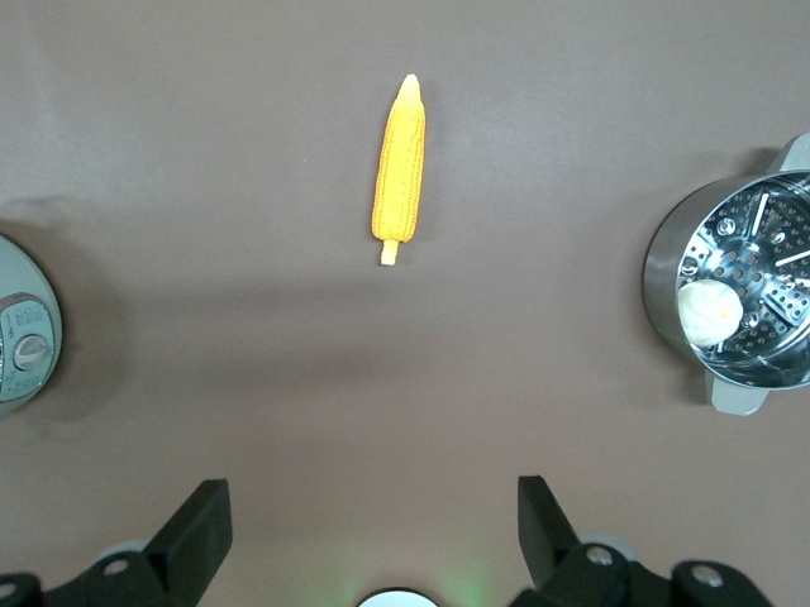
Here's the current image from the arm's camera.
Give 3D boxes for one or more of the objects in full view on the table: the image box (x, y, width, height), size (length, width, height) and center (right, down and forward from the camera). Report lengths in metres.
1. yellow toy corn: [372, 75, 53, 191]; [0.204, 0.048, 0.041]; [-0.005, -0.148, 0.554] m

